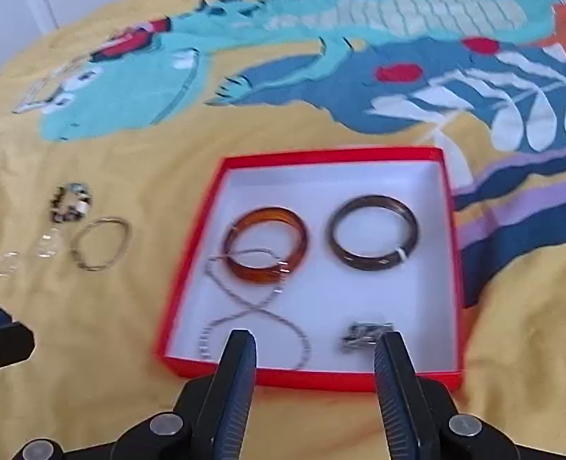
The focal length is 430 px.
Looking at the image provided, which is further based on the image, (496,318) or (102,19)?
(102,19)

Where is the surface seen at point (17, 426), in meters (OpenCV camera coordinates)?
(-0.233, 0.167, 0.294)

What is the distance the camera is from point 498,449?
6.5 cm

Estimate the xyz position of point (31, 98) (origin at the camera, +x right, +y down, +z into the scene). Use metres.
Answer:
(-0.531, -0.273, 0.764)

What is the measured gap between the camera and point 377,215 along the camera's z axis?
362mm

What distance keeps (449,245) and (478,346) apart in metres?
0.08

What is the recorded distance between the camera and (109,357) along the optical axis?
330mm

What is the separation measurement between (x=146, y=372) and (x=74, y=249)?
0.623 ft

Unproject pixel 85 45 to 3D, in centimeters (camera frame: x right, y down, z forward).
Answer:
(-49.5, -45.1, 91.8)

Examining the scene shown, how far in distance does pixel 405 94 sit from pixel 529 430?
38.4 cm

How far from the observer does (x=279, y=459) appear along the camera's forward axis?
248 mm

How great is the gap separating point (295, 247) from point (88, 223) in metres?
0.24

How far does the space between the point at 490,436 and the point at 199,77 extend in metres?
0.63

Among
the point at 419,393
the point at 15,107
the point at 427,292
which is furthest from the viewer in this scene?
the point at 15,107

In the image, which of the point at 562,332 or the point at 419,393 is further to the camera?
the point at 562,332

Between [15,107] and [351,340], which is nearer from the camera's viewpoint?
[351,340]

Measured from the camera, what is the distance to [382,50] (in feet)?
1.82

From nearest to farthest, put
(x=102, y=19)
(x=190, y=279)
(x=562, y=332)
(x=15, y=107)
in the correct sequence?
(x=562, y=332) → (x=190, y=279) → (x=15, y=107) → (x=102, y=19)

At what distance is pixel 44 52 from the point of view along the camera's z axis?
3.332 ft

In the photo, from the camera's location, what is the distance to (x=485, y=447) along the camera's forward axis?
2.60 inches

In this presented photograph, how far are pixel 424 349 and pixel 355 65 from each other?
15.71 inches

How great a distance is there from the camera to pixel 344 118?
457 millimetres

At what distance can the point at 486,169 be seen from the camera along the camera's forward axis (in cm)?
36.3
